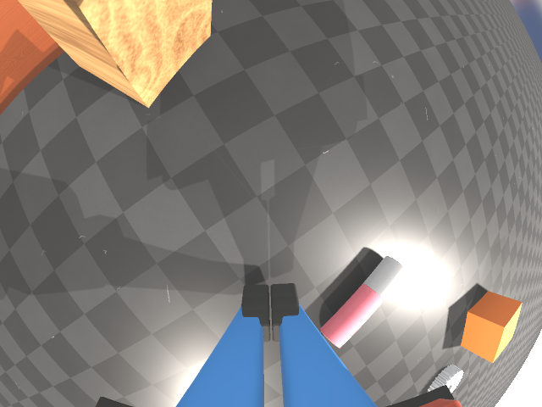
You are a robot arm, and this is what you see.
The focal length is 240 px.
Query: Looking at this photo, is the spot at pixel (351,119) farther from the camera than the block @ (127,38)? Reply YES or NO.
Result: YES
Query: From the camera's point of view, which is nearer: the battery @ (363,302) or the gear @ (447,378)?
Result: The battery
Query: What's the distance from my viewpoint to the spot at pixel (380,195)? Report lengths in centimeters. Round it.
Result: Around 11 centimetres
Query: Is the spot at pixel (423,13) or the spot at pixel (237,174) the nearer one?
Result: The spot at pixel (237,174)
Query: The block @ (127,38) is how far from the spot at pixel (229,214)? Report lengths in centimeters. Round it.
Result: Around 7 centimetres
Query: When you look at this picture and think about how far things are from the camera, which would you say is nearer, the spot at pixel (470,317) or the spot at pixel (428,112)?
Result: The spot at pixel (428,112)
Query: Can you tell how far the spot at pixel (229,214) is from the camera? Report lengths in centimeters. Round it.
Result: Around 9 centimetres
